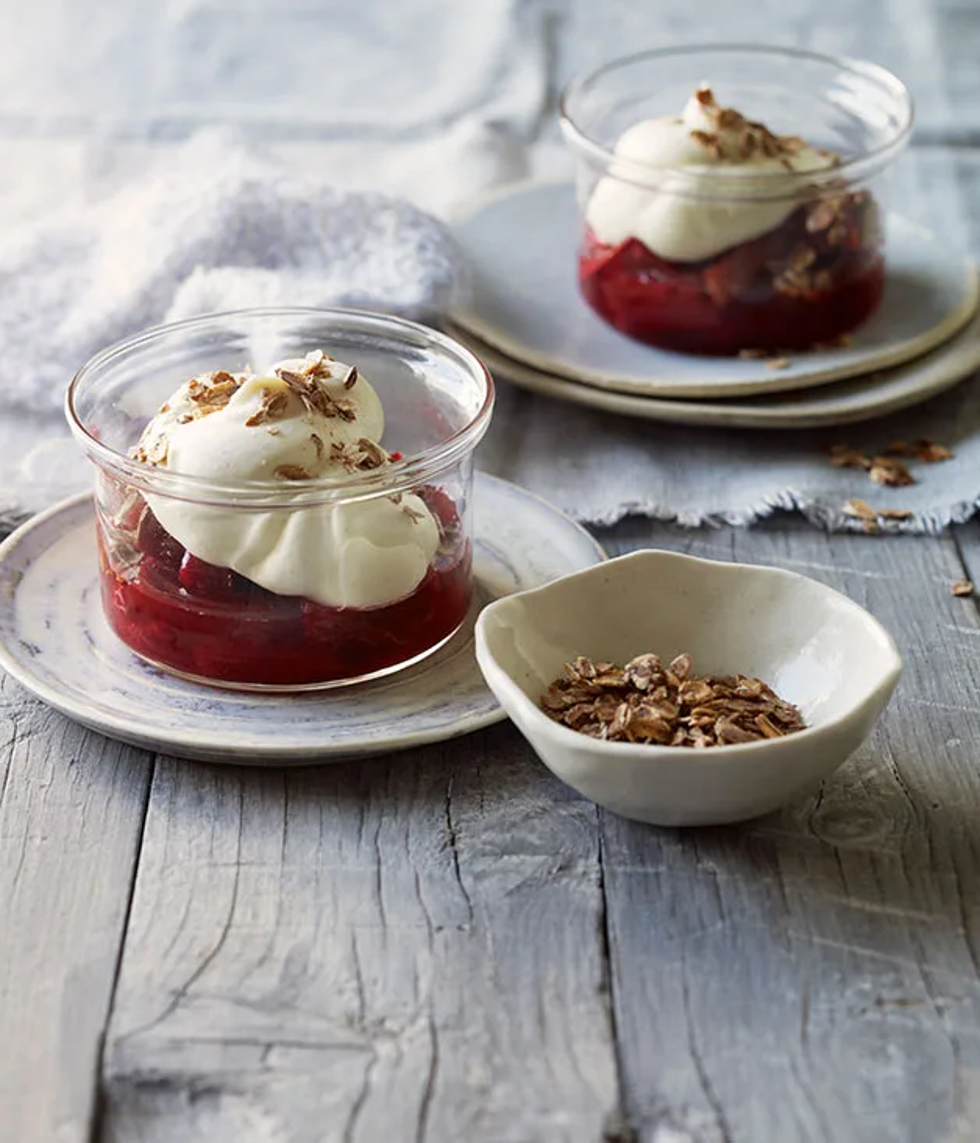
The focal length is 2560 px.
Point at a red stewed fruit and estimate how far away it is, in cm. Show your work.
Pixel: (270, 622)
Edges: (108, 613), (467, 610)
Size in the image = sqrt((467 - 108)**2 + (613 - 610)**2) = 359 px
Real size ~ 8.5 cm
Distance = focal length * real size / size in the image = 2560 * 8.5 / 359 = 60.6 cm
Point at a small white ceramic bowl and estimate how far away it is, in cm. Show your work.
Pixel: (717, 641)
Edges: (479, 660), (891, 691)
Size in the image = sqrt((891 - 479)**2 + (691 - 660)**2) = 413 px
Real size ~ 9.6 cm
Distance = focal length * real size / size in the image = 2560 * 9.6 / 413 = 59.5 cm
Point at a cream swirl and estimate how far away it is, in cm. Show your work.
Pixel: (291, 452)
Edges: (175, 393), (418, 580)
Size in the image = sqrt((418 - 175)**2 + (580 - 393)**2) = 307 px
Real size ~ 7.2 cm
Distance = focal length * real size / size in the image = 2560 * 7.2 / 307 = 60.0 cm
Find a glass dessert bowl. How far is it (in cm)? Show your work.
Pixel: (283, 493)
Edges: (95, 490), (470, 496)
Size in the image = sqrt((470 - 95)**2 + (496 - 490)**2) = 375 px
Real size ~ 8.9 cm
Distance = focal length * real size / size in the image = 2560 * 8.9 / 375 = 60.8 cm
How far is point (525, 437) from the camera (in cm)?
76.0
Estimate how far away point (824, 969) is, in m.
0.538
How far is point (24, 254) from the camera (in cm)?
79.0
